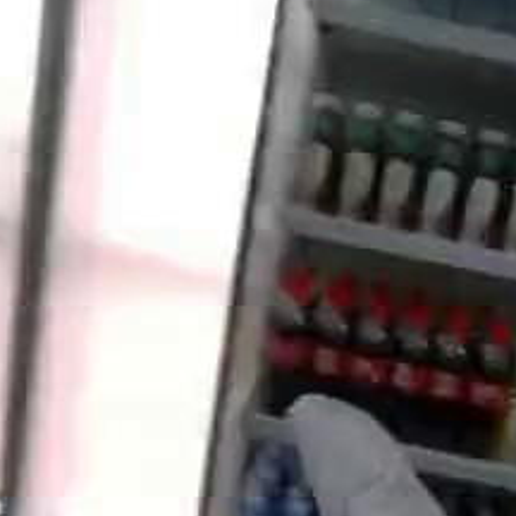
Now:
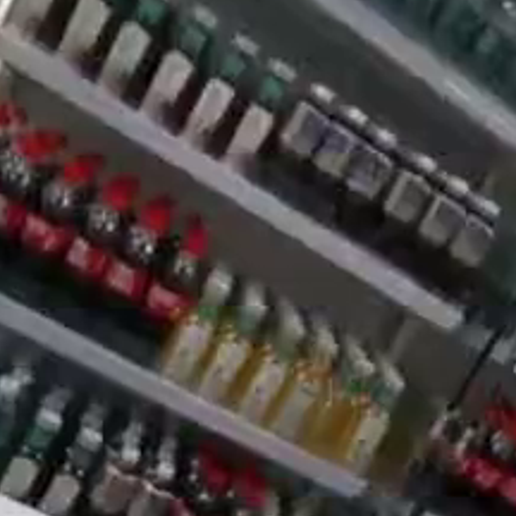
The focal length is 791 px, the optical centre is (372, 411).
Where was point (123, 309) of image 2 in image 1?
[452, 413]
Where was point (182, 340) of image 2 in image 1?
[512, 424]
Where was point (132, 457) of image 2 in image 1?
out of view
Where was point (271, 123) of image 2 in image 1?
out of view
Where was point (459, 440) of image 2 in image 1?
out of view
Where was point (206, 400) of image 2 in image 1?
out of view
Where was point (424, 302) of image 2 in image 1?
out of view
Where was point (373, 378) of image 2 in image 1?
out of view
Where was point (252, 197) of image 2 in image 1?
out of view
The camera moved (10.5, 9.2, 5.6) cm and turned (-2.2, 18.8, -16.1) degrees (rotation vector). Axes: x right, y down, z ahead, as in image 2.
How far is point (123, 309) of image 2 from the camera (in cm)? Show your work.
Match in image 1: (452, 413)
Lens distortion: small
Without the rotation = (452, 413) rotated by (2.2, -18.8, 16.1) degrees = (193, 368)
Disparity in x = 193 - 123 = 70 px
Pixels from centre = 193 - 372 = -179 px
Depth = (focal length * move right - pixels from centre * move ahead) / disparity = (791 * 10.5 - (-179) * 5.6) / 70 = (8305.5 - (-1002.4)) / 70 = 9307.9 / 70 = 133.0 cm
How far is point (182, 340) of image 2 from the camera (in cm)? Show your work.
Match in image 1: (512, 424)
Lens distortion: small
Without the rotation = (512, 424) rotated by (2.2, -18.8, 16.1) degrees = (249, 395)
Disparity in x = 249 - 182 = 67 px
Pixels from centre = 249 - 372 = -123 px
Depth = (focal length * move right - pixels from centre * move ahead) / disparity = (791 * 10.5 - (-123) * 5.6) / 67 = (8305.5 - (-688.8)) / 67 = 8994.3 / 67 = 134.2 cm
